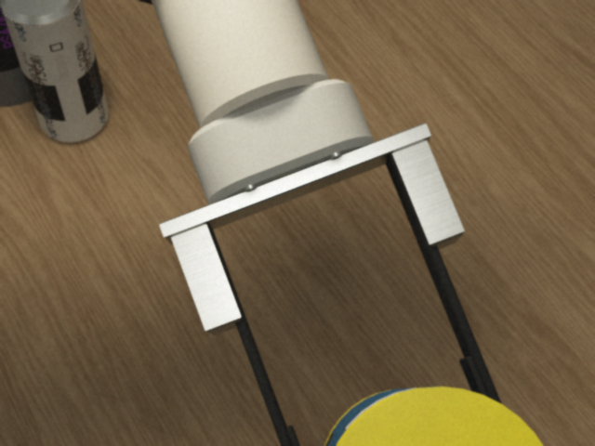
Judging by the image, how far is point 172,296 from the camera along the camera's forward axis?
0.72m

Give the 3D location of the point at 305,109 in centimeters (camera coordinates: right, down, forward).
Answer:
(0.3, -4.2, 39.1)

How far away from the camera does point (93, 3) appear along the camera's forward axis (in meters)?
0.88

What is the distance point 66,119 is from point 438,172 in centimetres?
43.9

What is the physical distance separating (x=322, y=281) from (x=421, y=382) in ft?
0.33

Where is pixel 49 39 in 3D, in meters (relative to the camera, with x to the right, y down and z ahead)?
(-0.165, -0.122, 0.699)

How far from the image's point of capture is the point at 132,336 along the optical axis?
2.324 feet

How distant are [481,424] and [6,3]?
0.50 meters

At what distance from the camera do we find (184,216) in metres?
0.39

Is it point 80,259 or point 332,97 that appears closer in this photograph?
point 332,97

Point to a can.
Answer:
(59, 66)

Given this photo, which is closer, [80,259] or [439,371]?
[439,371]

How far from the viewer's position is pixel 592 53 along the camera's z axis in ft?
2.78

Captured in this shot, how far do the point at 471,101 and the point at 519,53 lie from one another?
2.59 inches

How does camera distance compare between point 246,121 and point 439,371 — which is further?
point 439,371

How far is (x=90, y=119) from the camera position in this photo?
78.0 centimetres

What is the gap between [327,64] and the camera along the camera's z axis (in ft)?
2.76

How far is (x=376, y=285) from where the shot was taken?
730 millimetres
